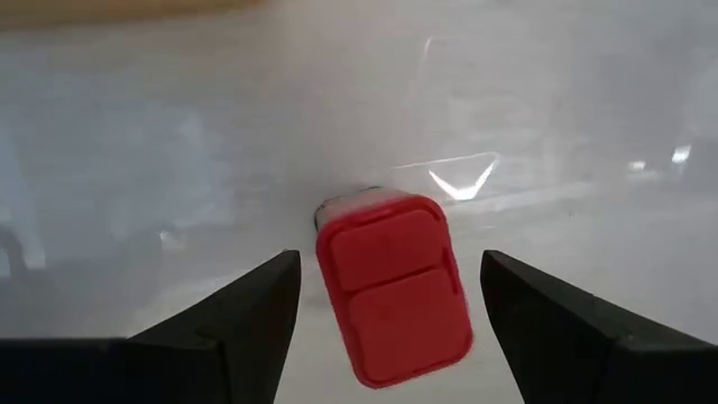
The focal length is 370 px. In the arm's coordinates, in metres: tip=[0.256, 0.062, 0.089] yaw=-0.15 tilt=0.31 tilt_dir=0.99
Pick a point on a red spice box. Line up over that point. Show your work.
Red spice box: at (392, 285)
Going straight down, the gripper lands at: (385, 258)
Offset right in the picture ~ 0.002 m
Offset up in the picture ~ -0.010 m
Picture right, in the arm's axes = (cos(yaw), sin(yaw)) = (cos(-0.15), sin(-0.15)) = (0.989, -0.149)
Picture up, in the arm's axes = (-sin(yaw), cos(yaw)) = (0.149, 0.989)
Move = offset right * picture right + offset up * picture up = 0.002 * (0.989, -0.149) + (-0.010) * (0.149, 0.989) = (0.000, -0.010) m
Goal = tip + move = (0.256, 0.062) + (0.000, -0.010) = (0.256, 0.052) m
Distance to move = sqrt(0.000**2 + (-0.010)**2) = 0.010 m
Lined up before the move (within 0.02 m)? 0.010 < 0.02, so yes
